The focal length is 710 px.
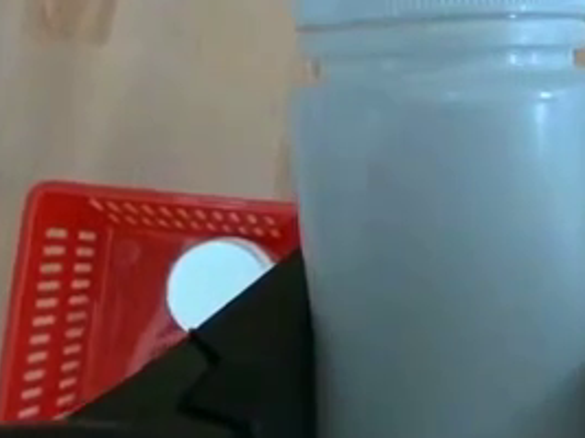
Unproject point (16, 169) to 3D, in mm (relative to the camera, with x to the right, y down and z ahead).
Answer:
(-126, -24, 351)

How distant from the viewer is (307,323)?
0.085 meters

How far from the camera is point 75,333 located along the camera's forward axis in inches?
12.92

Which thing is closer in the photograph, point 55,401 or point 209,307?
point 209,307

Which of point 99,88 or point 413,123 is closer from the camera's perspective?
point 413,123

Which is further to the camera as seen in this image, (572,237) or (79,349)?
(79,349)

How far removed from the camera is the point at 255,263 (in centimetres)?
26.6

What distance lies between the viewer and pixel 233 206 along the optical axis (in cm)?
27.2

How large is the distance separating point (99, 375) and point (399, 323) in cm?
28.4

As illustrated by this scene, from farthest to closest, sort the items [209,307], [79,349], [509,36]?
[79,349] → [209,307] → [509,36]

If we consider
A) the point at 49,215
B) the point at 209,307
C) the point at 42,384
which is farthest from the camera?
the point at 42,384

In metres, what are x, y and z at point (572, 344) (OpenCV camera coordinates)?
(0.033, 0.015, 0.081)

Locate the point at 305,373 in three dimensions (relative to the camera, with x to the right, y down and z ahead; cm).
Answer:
(0.2, 1.8, 8.5)

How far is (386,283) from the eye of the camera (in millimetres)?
82

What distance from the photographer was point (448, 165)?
7.5 centimetres

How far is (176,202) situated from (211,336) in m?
0.203

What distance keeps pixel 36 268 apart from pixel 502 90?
25.2 cm

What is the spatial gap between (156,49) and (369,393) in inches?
11.47

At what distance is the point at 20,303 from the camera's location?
0.286m

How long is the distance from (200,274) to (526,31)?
0.680 feet

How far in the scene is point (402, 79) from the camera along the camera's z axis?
0.252ft

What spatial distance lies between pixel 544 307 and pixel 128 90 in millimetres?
299

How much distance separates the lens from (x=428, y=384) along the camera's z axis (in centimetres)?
8.1
